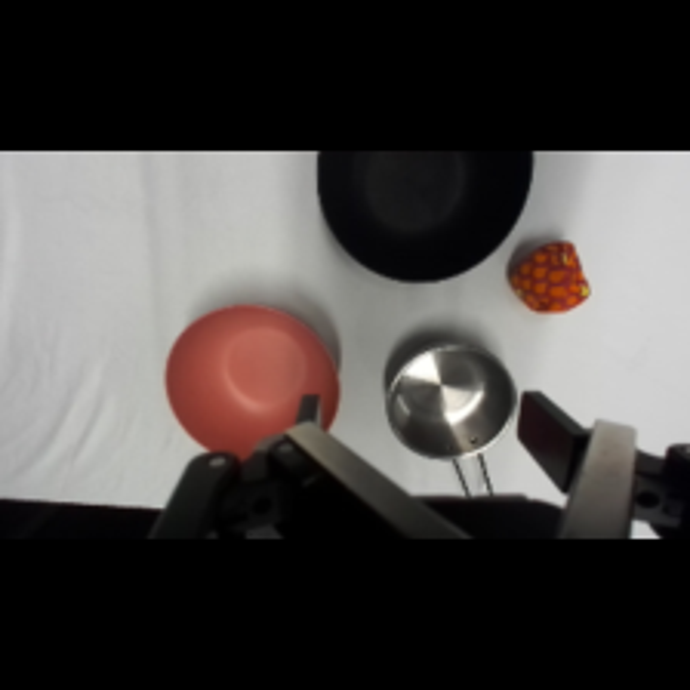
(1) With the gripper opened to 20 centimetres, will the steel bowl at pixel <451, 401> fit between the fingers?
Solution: Yep
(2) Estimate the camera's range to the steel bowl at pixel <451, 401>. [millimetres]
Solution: 429 millimetres
